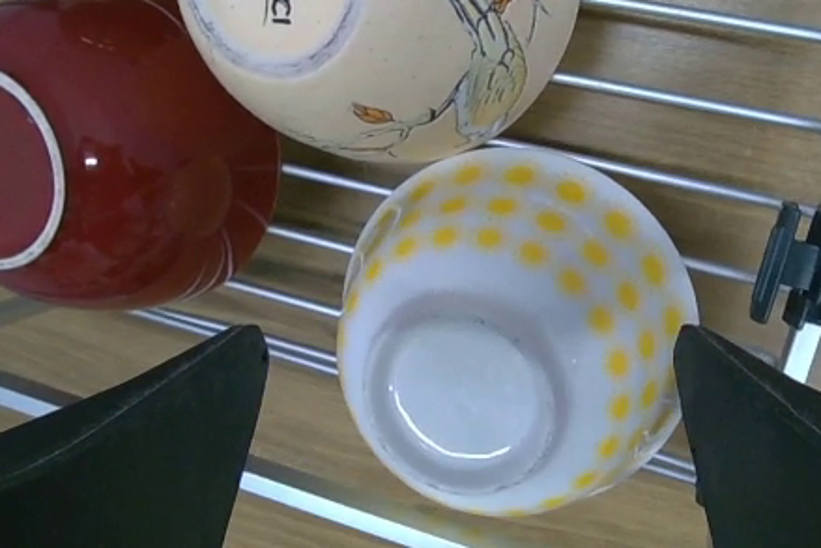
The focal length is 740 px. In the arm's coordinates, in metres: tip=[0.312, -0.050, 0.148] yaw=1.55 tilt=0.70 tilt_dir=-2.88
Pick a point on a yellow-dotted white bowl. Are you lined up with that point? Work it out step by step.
Yellow-dotted white bowl: at (520, 300)
Where the gripper would land if it went straight down: (511, 293)
Error right in the image ~ 0.002 m
Error up in the image ~ -0.002 m
Image right, in the arm's axes = (cos(yaw), sin(yaw)) = (cos(1.55), sin(1.55)) = (0.021, 1.000)
Image up, in the arm's axes = (-sin(yaw), cos(yaw)) = (-1.000, 0.021)
Move = error right * image right + error up * image up = 0.002 * (0.021, 1.000) + (-0.002) * (-1.000, 0.021) = (0.002, 0.002) m
Goal = tip + move = (0.312, -0.050) + (0.002, 0.002) = (0.314, -0.048) m
Length of the move = sqrt(0.002**2 + 0.002**2) = 0.003 m
Lined up (within 0.02 m)? 0.003 < 0.02, so yes
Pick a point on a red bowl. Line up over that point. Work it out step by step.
Red bowl: at (79, 156)
Where the gripper would land if it went straight down: (511, 293)
Error right in the image ~ -0.122 m
Error up in the image ~ 0.034 m
Image right, in the arm's axes = (cos(yaw), sin(yaw)) = (cos(1.55), sin(1.55)) = (0.021, 1.000)
Image up, in the arm's axes = (-sin(yaw), cos(yaw)) = (-1.000, 0.021)
Move = error right * image right + error up * image up = -0.122 * (0.021, 1.000) + 0.034 * (-1.000, 0.021) = (-0.037, -0.121) m
Goal = tip + move = (0.312, -0.050) + (-0.037, -0.121) = (0.275, -0.171) m
Length of the move = sqrt((-0.037)**2 + (-0.121)**2) = 0.127 m
Lined up before the move (within 0.02 m)? 0.127 >= 0.02, so no
